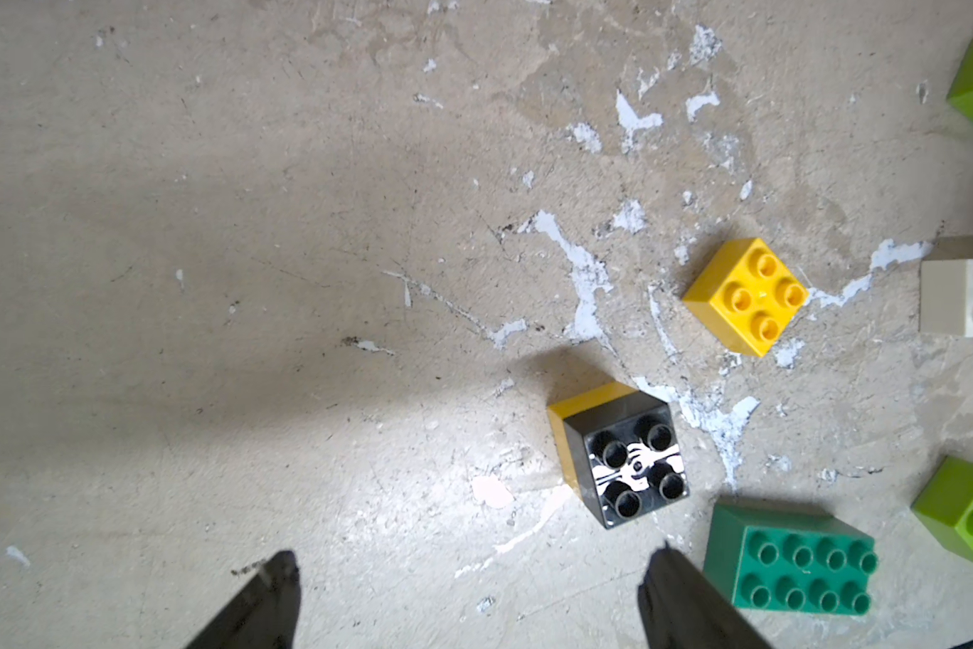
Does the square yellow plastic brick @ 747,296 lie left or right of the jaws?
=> right
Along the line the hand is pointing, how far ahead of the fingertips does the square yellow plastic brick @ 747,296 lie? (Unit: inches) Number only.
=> 4.0
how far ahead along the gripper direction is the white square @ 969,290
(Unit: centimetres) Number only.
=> 12.6
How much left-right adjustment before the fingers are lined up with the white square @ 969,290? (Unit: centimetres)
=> right: 21.2
